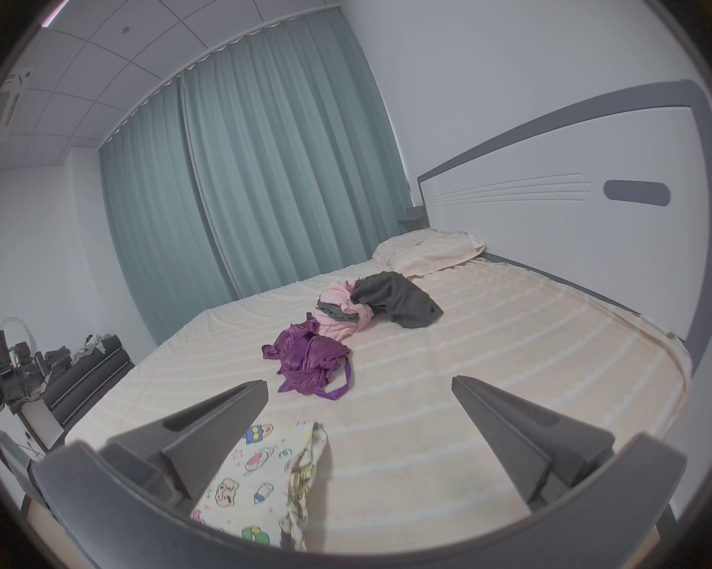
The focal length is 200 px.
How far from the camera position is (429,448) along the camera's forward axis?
0.232 m

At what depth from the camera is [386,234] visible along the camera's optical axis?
5.689 feet

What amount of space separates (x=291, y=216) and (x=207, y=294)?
1133mm

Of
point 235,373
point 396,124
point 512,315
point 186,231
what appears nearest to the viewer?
point 512,315

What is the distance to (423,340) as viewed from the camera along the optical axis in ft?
1.530

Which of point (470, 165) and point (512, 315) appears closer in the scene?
point (512, 315)

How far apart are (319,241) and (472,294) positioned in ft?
4.266

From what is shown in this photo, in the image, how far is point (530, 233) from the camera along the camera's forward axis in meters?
0.498

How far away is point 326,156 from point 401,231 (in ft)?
2.895

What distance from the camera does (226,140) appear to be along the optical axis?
1.318 meters

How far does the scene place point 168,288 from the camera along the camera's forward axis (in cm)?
166.4

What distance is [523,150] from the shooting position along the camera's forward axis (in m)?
0.399

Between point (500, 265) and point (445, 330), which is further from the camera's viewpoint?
point (500, 265)

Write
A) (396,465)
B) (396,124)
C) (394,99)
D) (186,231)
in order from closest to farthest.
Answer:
(396,465) → (394,99) → (396,124) → (186,231)

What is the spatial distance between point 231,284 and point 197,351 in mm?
1080

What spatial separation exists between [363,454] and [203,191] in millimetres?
2099

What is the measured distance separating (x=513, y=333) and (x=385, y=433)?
13.34 inches

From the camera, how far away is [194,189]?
55.96 inches

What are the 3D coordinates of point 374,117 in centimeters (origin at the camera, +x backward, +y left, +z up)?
(-137.1, -15.5, 136.9)

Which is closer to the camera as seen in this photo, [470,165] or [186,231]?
[470,165]

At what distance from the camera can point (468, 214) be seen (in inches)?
32.43

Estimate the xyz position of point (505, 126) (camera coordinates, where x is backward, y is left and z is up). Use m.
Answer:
(-0.421, -0.449, 0.468)

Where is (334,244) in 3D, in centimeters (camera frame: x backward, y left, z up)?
(-163.6, 17.6, 32.7)
